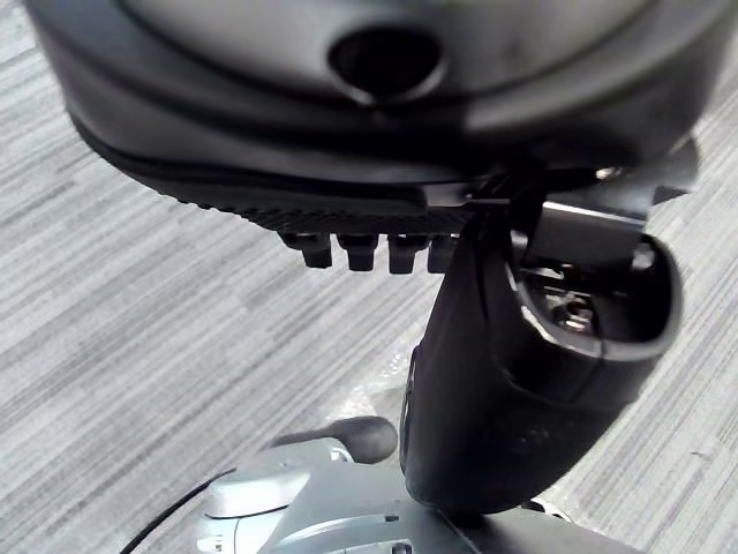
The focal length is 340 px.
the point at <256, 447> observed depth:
55.1cm.
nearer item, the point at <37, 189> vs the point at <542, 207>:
The point at <542, 207>.
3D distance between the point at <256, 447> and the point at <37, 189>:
58.9cm.
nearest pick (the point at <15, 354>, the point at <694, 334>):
The point at <15, 354>.
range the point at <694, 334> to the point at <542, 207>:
85.8cm.
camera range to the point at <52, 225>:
58.6cm.
